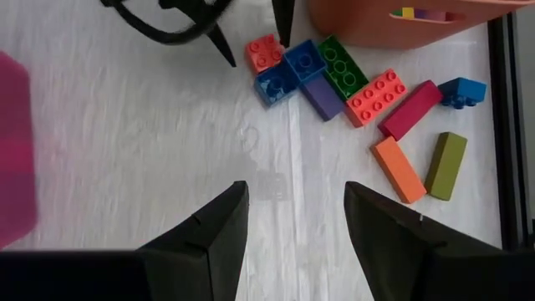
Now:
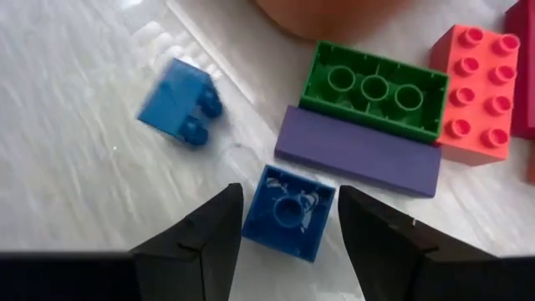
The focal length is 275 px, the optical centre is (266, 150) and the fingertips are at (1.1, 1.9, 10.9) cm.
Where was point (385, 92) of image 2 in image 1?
[342, 71]
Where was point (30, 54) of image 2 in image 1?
out of view
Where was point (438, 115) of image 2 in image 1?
[353, 93]
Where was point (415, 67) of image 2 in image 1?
[361, 71]
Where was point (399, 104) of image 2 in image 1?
[344, 79]
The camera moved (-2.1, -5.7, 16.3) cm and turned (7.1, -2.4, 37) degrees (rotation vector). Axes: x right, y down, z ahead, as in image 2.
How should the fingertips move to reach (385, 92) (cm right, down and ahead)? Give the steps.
In image 1: (342, 71)
Lens distortion: small
Corrected for the turn = (342, 71) rotated by (-7.1, 2.4, -37) degrees = (300, 72)
Shift in x = 300 − 385 = -85 px
Pixels from centre = 300 − 266 = 34 px
Depth = (focal length × move right − pixels from centre × move ahead) ÷ shift = (275 × (-2.1) − 34 × 16.3) ÷ (-85) = (-577.5 − 554.2) ÷ (-85) = -1131.7 ÷ (-85) = 13.3 cm
Right of the camera = (x − centre x) × depth ÷ focal length = (385 − 266) × 13.3 ÷ 275 = 5.8 cm
Down from the camera = (y − centre y) × depth ÷ focal length = (92 − 150) × 13.3 ÷ 275 = -2.8 cm
Offset = (right, down, depth) − fingertips = (5.8, -2.8, 13.3) − (1.1, 1.9, 10.9) = (4.7, -4.7, 2.4) cm
Between the fingers? no
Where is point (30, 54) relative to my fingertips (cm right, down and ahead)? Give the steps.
In image 1: out of view, so can't triangulate
Estimated depth ≈ 16.4 cm
Right of the camera ≈ -14.3 cm
Down from the camera ≈ -5.8 cm
Offset = (right, down, depth) − fingertips = (-14.3, -5.8, 16.4) − (1.1, 1.9, 10.9) = (-15.4, -7.7, 5.5) cm
Between the fingers? no
